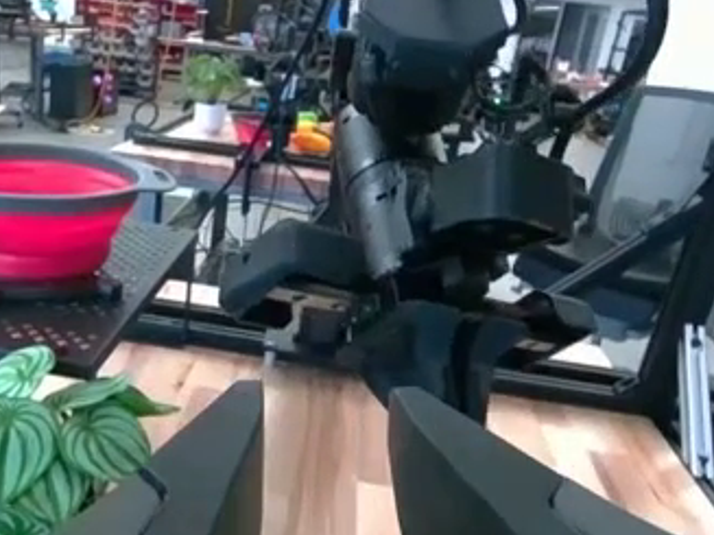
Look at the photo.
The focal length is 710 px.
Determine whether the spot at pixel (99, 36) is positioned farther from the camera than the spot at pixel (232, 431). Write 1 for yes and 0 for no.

1

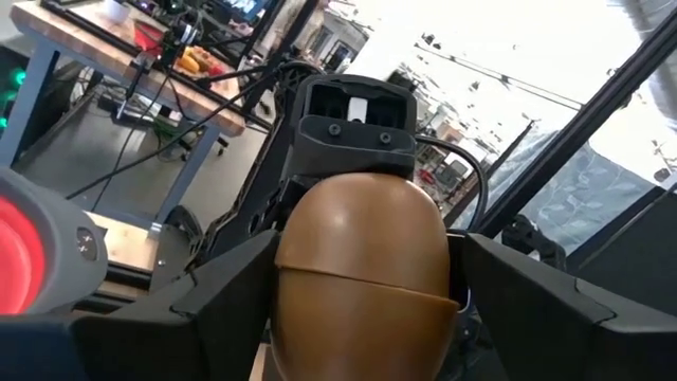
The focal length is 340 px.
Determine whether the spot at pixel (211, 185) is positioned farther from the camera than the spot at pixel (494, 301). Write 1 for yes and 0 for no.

1

